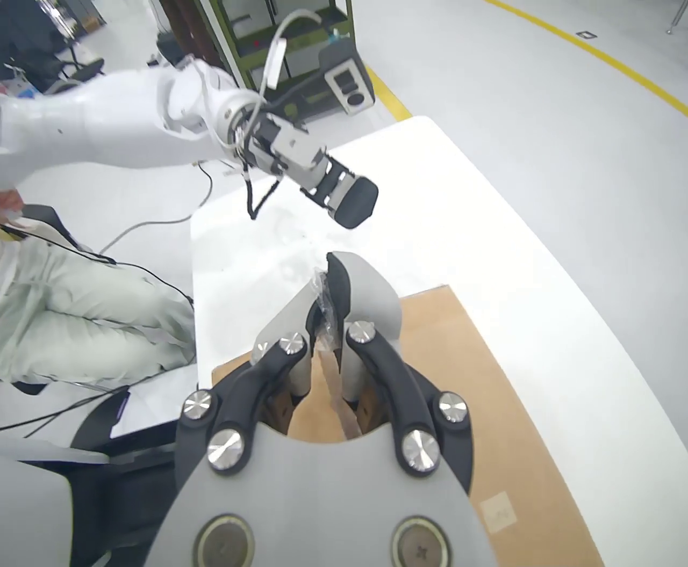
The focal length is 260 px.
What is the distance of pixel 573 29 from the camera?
1632 mm

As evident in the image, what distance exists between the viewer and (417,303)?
0.730 ft

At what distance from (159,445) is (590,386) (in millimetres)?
899

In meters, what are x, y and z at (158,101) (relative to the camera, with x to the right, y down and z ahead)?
(-0.198, -0.193, 0.273)

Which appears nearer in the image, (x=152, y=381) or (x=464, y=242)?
(x=464, y=242)

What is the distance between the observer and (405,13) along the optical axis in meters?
2.23

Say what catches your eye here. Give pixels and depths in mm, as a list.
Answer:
- cardboard box [472, 377]: 192 mm

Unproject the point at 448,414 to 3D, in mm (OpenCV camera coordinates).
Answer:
(30, 37, 65)

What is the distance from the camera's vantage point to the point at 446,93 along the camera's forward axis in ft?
5.12

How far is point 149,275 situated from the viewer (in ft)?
2.54

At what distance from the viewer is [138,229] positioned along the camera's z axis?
1474 millimetres

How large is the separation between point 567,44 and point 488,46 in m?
0.56

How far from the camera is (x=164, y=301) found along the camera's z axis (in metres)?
0.74

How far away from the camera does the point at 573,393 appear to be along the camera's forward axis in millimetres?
299

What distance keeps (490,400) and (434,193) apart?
38.4 cm

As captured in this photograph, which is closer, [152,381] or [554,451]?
[554,451]

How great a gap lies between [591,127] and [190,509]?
2011mm

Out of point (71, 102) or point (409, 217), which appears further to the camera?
point (409, 217)
